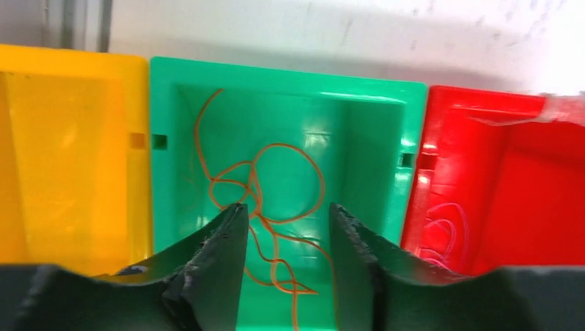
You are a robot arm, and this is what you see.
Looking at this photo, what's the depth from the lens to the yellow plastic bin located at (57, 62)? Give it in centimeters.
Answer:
12.8
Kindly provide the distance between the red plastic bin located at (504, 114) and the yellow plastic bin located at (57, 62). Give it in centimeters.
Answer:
19.6
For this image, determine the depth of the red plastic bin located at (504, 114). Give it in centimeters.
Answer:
14.7
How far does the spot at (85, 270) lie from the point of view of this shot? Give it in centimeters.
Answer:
22.3
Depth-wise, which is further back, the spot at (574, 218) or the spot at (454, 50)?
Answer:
spot at (454, 50)
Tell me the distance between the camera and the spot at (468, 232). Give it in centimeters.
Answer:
24.6
